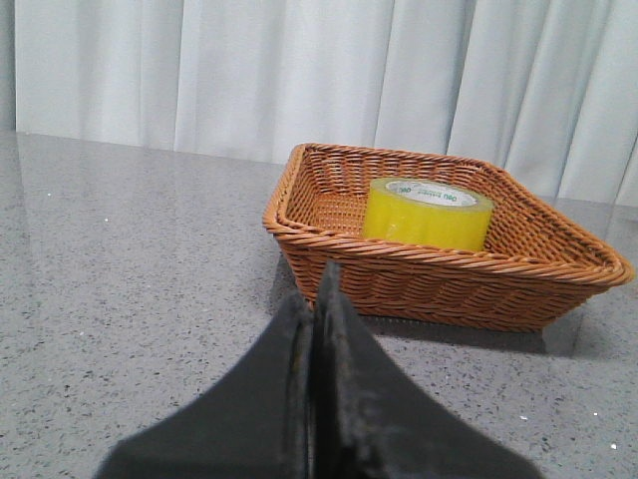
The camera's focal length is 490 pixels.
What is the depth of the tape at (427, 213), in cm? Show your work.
Actual size ~ 10.5 cm
Opposite edges: (367, 205), (489, 221)
Apparent size = sqrt((489 - 367)**2 + (221 - 205)**2) = 123 px
Distance = focal length * actual size / apparent size = 490 * 10.5 / 123 = 41.8 cm
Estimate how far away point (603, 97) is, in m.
0.740
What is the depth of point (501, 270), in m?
0.291
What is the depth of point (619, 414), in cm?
27.4
